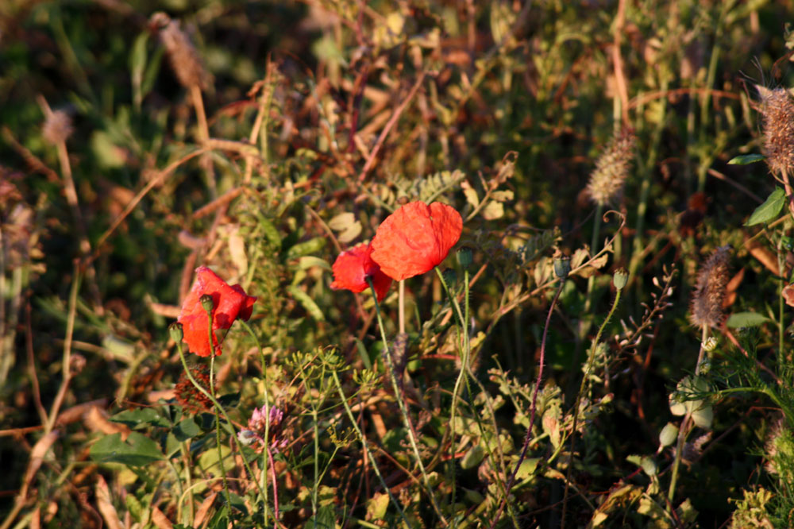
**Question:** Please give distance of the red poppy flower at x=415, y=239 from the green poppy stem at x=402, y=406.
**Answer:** 9.6 centimetres

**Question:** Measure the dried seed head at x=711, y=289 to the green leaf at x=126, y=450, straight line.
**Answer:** 36.6 centimetres

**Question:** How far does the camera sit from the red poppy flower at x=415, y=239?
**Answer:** 54.9 centimetres

